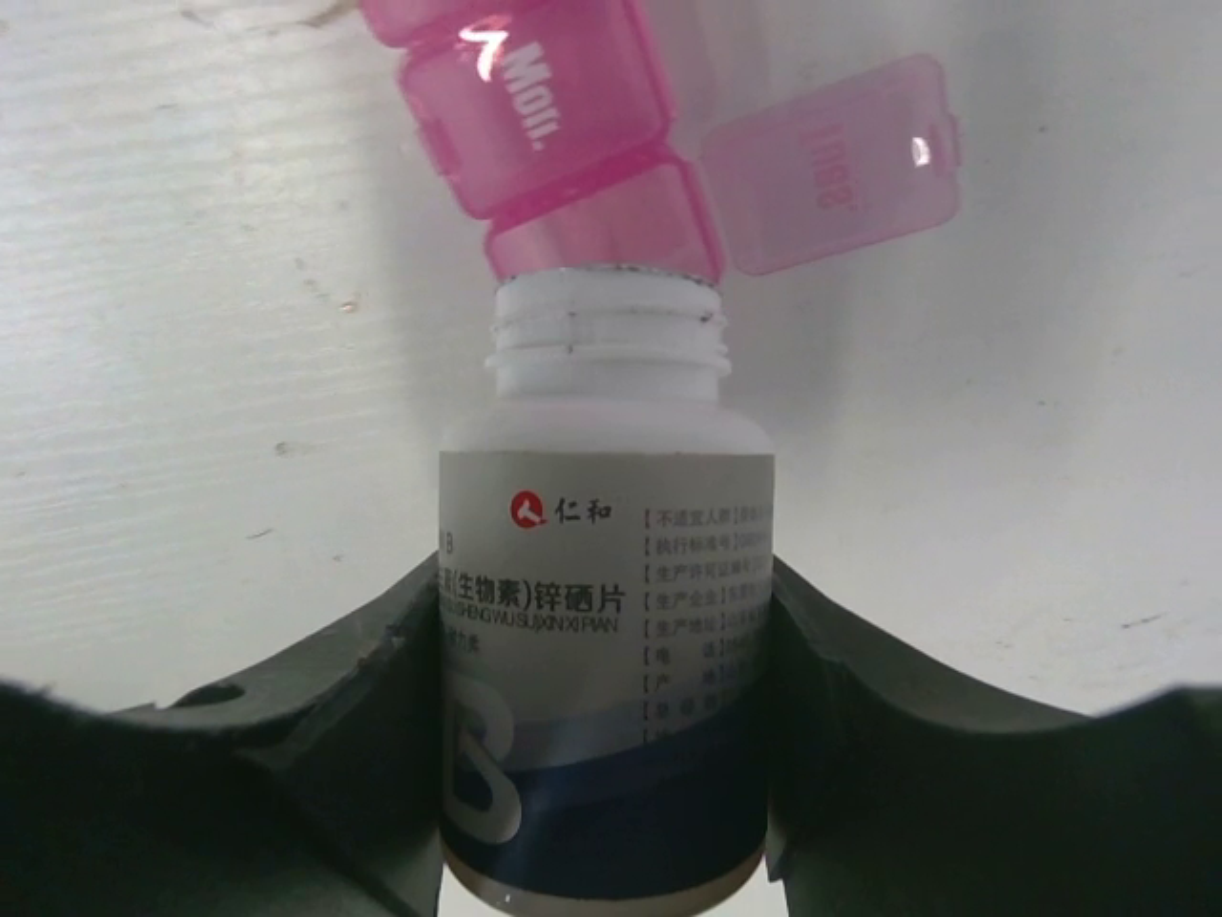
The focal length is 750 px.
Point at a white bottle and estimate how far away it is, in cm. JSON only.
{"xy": [608, 495], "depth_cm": 9.1}
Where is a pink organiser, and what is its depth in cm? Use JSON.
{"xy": [537, 96], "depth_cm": 11.7}
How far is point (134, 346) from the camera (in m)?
0.163
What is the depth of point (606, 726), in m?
0.092
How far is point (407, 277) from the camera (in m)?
0.157
